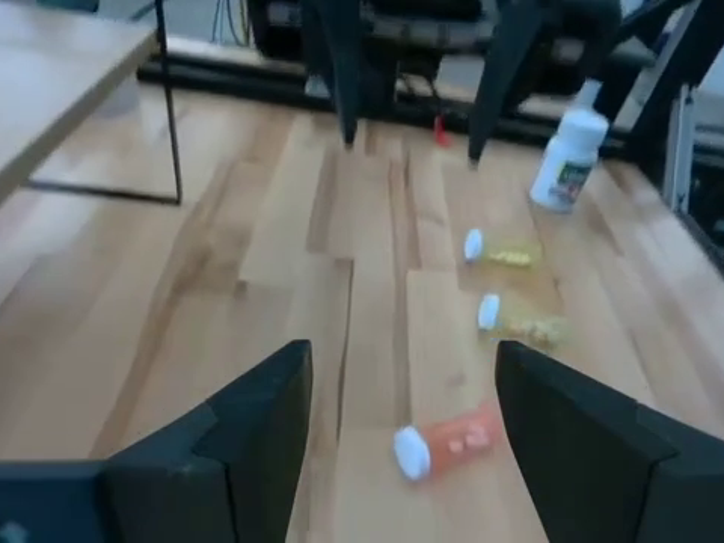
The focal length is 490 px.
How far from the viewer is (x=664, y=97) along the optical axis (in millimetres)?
583

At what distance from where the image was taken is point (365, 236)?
0.432 meters

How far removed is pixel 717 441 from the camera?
0.206 ft

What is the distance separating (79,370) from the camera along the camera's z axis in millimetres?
289

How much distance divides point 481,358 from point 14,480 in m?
0.334

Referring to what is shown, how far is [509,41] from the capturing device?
0.233 meters

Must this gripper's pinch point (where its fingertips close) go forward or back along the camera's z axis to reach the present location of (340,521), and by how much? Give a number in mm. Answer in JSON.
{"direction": "forward", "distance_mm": 139}

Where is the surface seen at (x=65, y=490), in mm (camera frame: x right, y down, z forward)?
(-22, 16, 35)

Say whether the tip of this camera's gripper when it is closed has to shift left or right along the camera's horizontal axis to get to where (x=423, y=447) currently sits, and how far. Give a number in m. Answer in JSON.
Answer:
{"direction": "right", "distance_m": 0.023}

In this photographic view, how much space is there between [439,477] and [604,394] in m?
0.220

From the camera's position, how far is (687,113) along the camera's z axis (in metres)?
0.570

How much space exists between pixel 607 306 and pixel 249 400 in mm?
404

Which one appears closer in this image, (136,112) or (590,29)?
(590,29)

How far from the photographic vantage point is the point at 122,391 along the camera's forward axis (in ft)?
0.931

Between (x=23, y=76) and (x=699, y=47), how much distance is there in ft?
2.118

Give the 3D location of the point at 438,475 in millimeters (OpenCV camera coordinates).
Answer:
(43, 116, 275)

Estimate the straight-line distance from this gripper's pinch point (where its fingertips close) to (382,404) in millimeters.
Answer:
206

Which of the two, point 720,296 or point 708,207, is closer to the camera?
point 720,296

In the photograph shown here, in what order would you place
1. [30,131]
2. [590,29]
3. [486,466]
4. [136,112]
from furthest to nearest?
[136,112]
[486,466]
[590,29]
[30,131]

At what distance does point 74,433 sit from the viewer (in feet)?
0.856

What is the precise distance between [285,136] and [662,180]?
17.89 inches

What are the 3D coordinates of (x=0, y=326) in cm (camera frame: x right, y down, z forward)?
(-22.7, 3.5, 30.4)

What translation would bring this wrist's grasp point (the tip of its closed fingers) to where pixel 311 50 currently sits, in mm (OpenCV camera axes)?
(-36, -134, 142)

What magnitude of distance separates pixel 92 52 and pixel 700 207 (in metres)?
0.728

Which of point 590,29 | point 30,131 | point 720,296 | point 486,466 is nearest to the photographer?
point 30,131

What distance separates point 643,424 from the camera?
6.7 centimetres

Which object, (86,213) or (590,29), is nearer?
(590,29)
